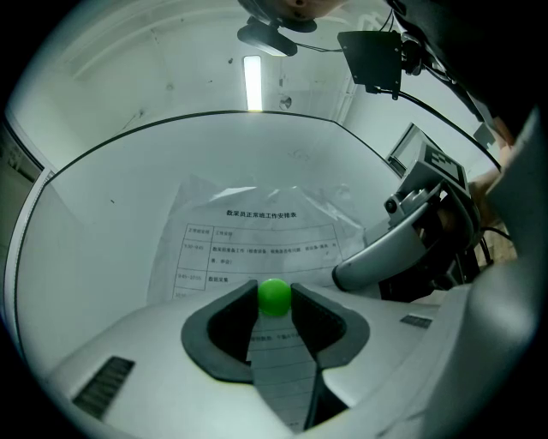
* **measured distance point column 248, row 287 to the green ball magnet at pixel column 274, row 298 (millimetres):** 29
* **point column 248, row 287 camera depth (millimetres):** 90
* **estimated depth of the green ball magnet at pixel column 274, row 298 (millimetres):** 102
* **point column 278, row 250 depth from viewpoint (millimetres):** 123
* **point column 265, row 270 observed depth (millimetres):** 111
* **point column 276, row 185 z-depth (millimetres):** 170
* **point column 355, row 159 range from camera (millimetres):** 299
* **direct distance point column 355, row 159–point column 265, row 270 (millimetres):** 366
